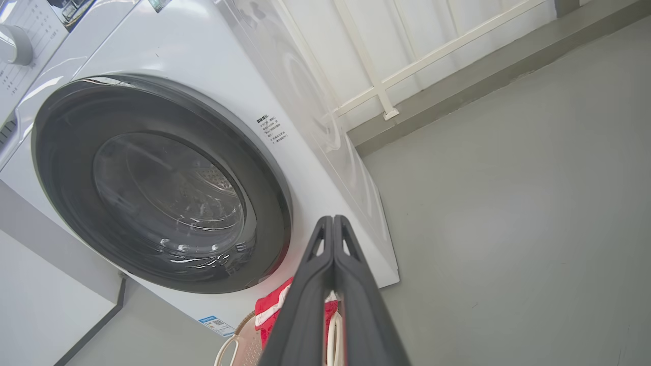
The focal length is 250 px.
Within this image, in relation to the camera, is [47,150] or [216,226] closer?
[47,150]

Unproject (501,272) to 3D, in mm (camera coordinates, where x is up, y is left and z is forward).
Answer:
(-147, -379, 521)

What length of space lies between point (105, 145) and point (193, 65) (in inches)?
9.44

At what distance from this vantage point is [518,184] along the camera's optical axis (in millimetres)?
662

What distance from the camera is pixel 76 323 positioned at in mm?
1382

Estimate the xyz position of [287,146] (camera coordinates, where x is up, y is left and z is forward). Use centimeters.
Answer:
(9.8, 6.2, 42.0)

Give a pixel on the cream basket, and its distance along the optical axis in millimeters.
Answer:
[244, 340], 620 millimeters

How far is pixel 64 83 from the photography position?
37.4 centimetres

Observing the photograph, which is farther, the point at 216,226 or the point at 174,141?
the point at 216,226

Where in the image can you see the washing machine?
[213, 65]

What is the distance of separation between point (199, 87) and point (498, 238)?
0.689m

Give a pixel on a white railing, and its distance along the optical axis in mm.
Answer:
[376,76], 1191 mm

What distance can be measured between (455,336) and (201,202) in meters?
0.599

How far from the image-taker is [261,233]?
0.493 m

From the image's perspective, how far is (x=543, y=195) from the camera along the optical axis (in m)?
0.592

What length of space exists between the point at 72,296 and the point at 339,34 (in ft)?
6.617

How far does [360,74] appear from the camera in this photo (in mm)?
1235

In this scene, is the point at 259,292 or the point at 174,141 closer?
the point at 174,141

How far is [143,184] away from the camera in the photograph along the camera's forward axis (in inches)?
20.79

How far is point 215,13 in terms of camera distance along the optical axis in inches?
12.58
